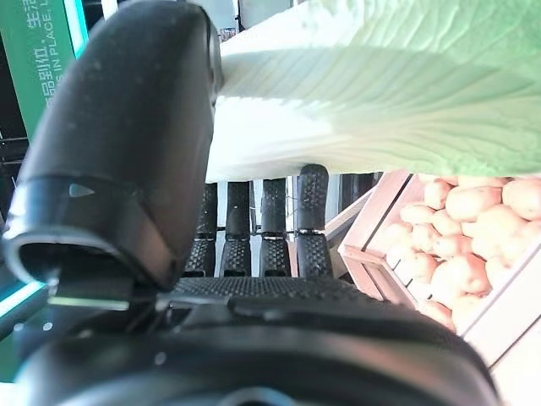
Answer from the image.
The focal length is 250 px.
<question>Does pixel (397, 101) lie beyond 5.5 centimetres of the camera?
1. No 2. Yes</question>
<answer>2.</answer>
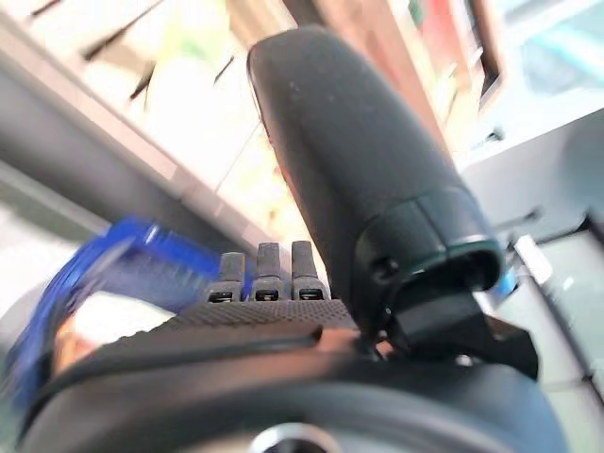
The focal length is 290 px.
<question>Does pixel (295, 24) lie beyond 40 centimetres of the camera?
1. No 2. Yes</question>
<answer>2.</answer>
